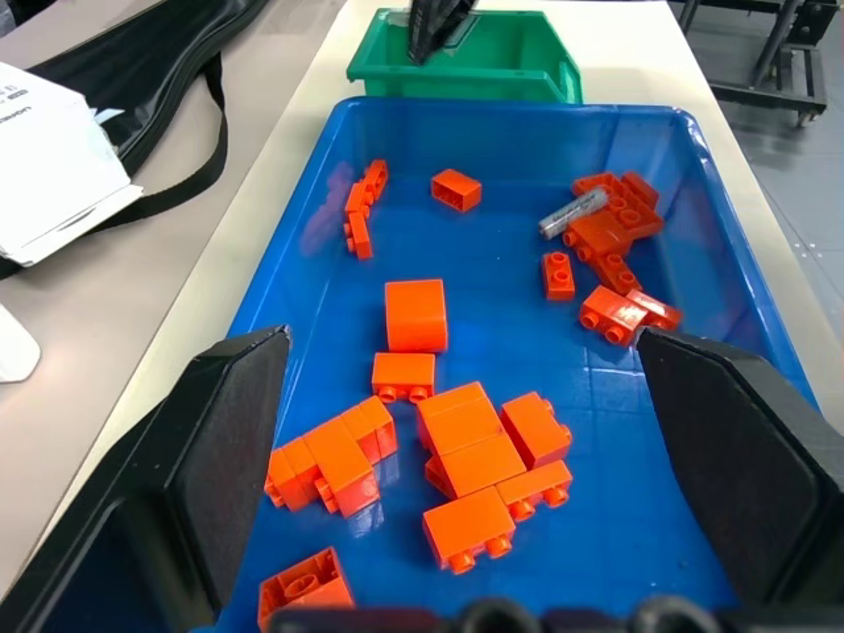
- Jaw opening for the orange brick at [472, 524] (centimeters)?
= 2.0
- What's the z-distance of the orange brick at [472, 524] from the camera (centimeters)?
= 18.9
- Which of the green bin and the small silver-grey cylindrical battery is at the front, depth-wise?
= small silver-grey cylindrical battery
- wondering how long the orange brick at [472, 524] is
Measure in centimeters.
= 3.1
